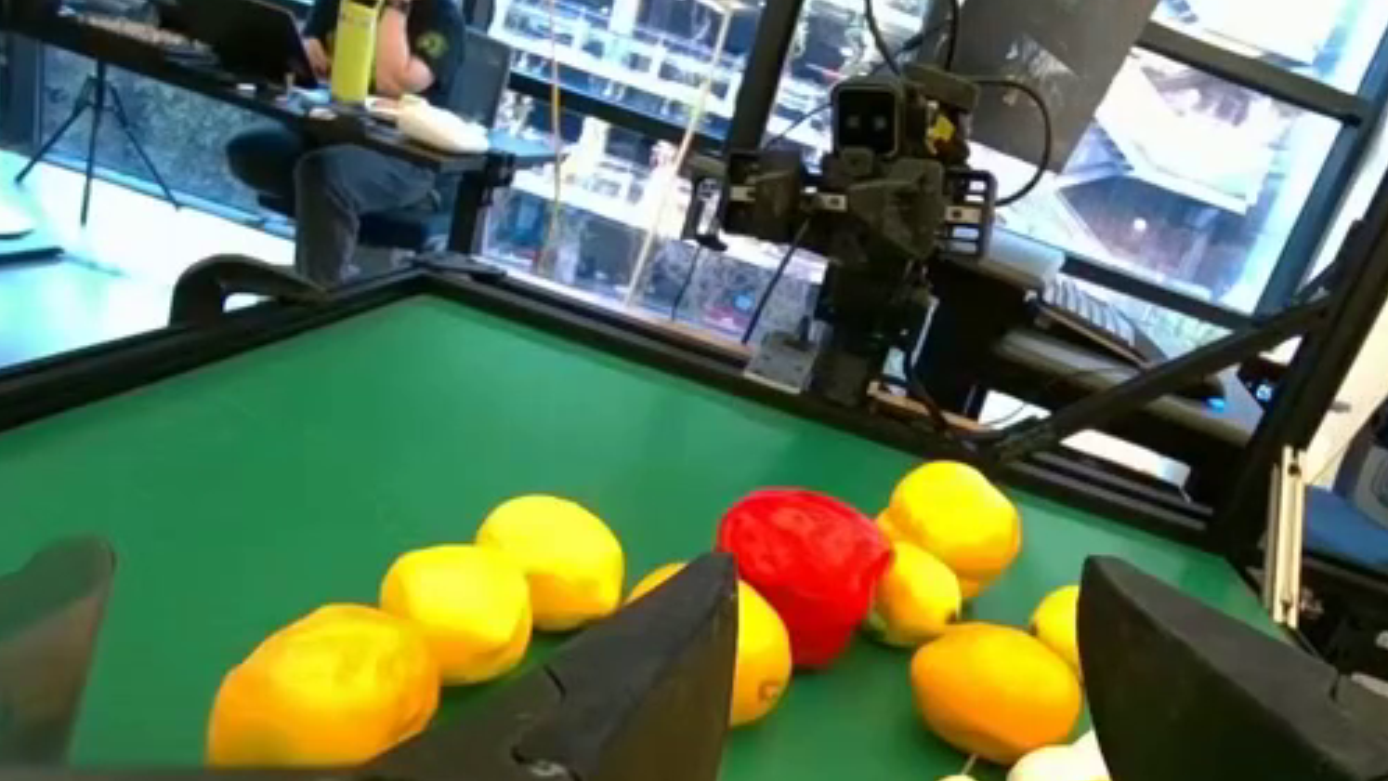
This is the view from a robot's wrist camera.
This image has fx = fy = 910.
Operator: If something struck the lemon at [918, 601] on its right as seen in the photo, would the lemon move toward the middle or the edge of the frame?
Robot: The middle.
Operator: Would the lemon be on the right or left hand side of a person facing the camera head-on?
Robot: Left.
